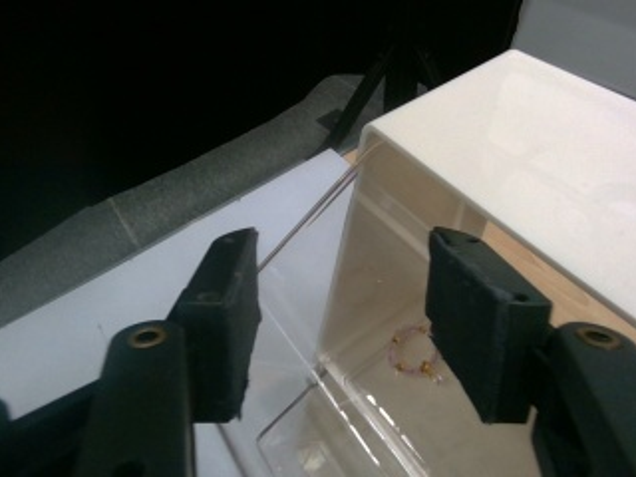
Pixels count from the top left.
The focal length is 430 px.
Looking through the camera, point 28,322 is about 379mm away.
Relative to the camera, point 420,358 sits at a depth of 203mm.
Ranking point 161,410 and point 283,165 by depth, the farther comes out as point 283,165.
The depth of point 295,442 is 240mm.
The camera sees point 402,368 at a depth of 202mm.
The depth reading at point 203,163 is 1375mm.
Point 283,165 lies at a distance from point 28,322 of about 1036mm.
